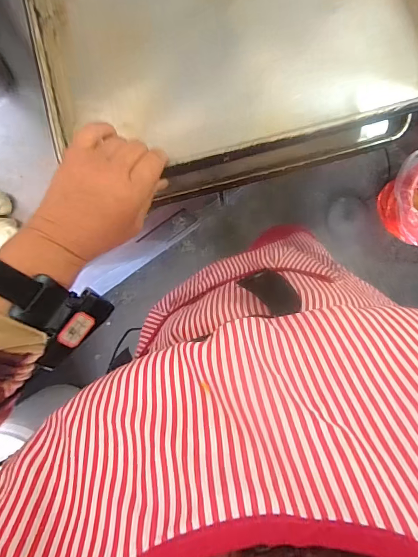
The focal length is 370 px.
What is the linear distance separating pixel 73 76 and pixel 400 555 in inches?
16.95

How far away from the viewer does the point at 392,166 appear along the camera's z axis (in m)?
1.216

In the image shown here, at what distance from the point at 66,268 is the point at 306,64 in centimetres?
31.7

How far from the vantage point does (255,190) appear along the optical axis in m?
1.265

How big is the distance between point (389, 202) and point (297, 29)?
88.2cm

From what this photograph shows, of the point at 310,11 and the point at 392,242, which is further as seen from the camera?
the point at 392,242

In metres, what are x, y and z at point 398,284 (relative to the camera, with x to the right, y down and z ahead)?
(0.687, 0.008, 1.280)

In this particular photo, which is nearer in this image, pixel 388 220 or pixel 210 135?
pixel 210 135

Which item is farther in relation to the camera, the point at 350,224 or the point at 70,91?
the point at 350,224

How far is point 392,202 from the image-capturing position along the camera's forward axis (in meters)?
1.081

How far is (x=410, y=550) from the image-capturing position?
0.147 metres

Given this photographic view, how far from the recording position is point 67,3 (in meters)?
0.367

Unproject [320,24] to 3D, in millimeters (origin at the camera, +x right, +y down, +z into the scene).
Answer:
(125, -287, 360)

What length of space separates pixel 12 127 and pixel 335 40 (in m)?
0.427

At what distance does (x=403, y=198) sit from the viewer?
101.3cm

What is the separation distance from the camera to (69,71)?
0.363 m

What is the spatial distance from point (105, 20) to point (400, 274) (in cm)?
123.5

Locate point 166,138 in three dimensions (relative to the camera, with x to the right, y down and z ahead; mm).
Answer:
(-41, -145, 358)

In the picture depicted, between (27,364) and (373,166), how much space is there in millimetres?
1264

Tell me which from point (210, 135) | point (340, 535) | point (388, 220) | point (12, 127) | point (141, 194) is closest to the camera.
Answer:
point (340, 535)

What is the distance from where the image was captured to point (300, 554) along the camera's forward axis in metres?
0.161

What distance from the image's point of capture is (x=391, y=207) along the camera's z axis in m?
1.082

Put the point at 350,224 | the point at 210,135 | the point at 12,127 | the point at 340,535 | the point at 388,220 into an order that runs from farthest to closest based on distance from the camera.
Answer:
1. the point at 350,224
2. the point at 388,220
3. the point at 12,127
4. the point at 210,135
5. the point at 340,535
